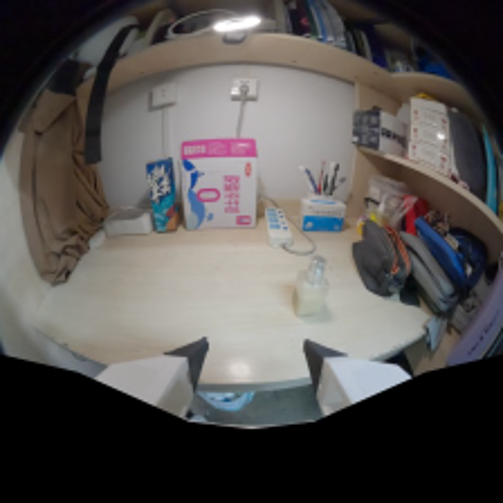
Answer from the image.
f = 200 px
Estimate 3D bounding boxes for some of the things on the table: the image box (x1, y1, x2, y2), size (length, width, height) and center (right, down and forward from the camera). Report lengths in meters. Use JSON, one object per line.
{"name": "clear pump bottle", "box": [294, 256, 330, 317], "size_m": [0.055, 0.037, 0.108], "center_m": [0.101, 0.067, 0.317]}

